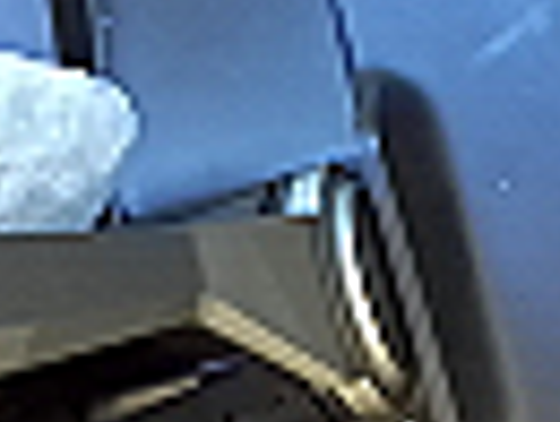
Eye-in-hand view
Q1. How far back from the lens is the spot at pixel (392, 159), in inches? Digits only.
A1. 15.6

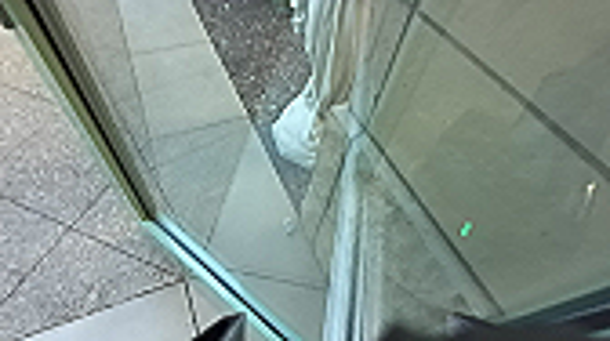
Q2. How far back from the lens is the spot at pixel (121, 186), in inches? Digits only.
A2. 37.1

